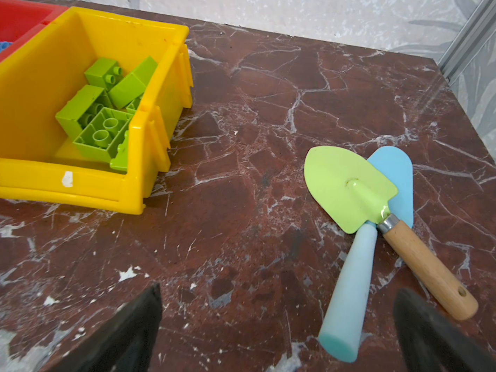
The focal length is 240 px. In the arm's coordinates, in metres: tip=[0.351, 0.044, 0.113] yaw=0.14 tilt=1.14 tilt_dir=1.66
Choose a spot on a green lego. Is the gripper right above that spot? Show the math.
Green lego: at (90, 100)
Spot straight below the gripper: (255, 329)
Gap right in the picture ≈ -0.174 m
Gap up in the picture ≈ 0.175 m
Picture right, in the arm's axes = (cos(yaw), sin(yaw)) = (cos(0.14), sin(0.14)) = (0.990, 0.140)
Picture up, in the arm's axes = (-sin(yaw), cos(yaw)) = (-0.140, 0.990)
Move = gap right · picture right + gap up · picture up = -0.174 · (0.990, 0.140) + 0.175 · (-0.140, 0.990) = (-0.197, 0.149) m
Target = tip + move = (0.351, 0.044) + (-0.197, 0.149) = (0.154, 0.193) m
Distance to move = √((-0.197)² + 0.149²) = 0.247 m
Lined up (within 0.02 m)? 0.247 ≥ 0.02, so no
